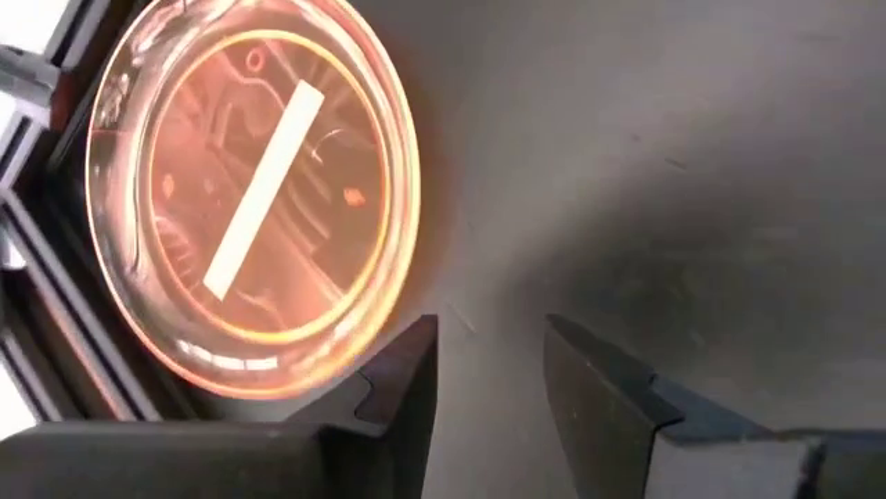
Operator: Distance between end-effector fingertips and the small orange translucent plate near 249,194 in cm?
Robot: 12.3
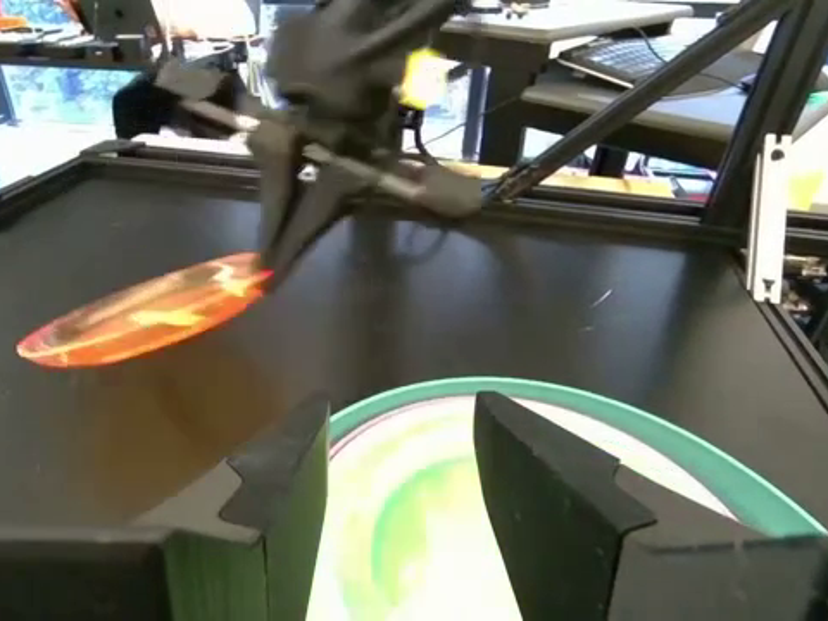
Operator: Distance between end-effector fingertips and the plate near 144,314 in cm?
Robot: 18.5
